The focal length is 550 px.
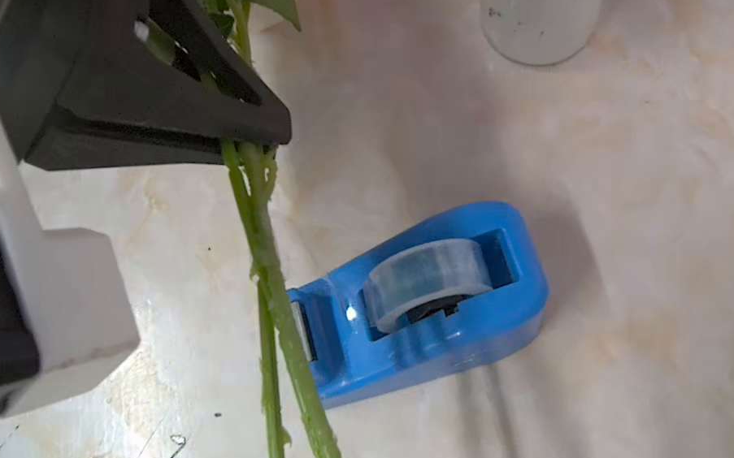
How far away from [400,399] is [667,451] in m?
0.12

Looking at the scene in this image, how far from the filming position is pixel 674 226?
10.26 inches

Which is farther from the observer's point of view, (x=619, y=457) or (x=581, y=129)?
(x=581, y=129)

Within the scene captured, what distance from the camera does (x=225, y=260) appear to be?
293 millimetres

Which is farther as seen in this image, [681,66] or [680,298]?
[681,66]

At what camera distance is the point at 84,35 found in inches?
5.83

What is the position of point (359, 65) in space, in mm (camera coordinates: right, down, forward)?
(-2, -85, 321)

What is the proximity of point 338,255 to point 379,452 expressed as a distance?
0.308 feet

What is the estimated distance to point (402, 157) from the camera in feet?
0.98

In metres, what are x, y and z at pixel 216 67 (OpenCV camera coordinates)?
(-0.049, -0.049, 0.196)

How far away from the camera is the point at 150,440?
0.27m

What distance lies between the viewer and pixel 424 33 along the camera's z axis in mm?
322

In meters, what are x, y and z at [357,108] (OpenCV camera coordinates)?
(-0.004, -0.061, 0.312)

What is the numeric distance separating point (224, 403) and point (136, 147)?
133 mm

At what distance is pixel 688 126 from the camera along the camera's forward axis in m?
0.28

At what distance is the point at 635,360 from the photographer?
24.2 centimetres

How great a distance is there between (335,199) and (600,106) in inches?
5.89

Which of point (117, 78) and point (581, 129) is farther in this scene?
point (581, 129)

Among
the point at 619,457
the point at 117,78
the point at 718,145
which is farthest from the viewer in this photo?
the point at 718,145

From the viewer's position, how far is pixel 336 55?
0.33 metres

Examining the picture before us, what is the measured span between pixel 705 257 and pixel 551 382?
0.317 feet

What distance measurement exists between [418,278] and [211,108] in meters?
0.09

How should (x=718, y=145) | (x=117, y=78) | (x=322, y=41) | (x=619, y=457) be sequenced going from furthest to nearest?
(x=322, y=41) → (x=718, y=145) → (x=619, y=457) → (x=117, y=78)
